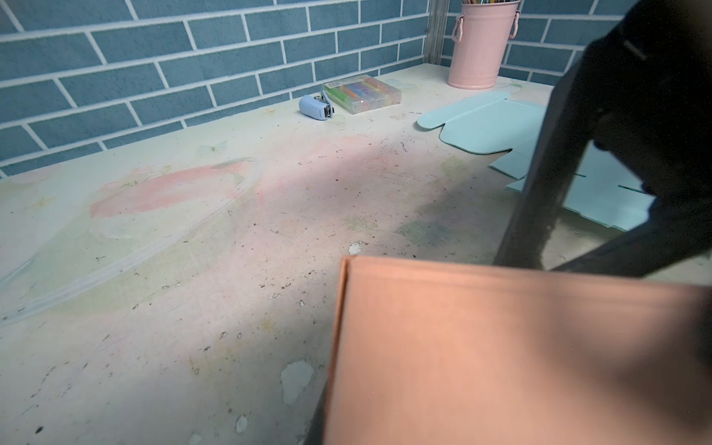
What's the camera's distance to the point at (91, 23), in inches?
13.5

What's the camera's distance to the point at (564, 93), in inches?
3.1

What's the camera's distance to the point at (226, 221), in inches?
9.7

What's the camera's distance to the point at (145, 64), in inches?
15.5

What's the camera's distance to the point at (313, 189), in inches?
10.9

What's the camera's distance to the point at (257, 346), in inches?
6.2

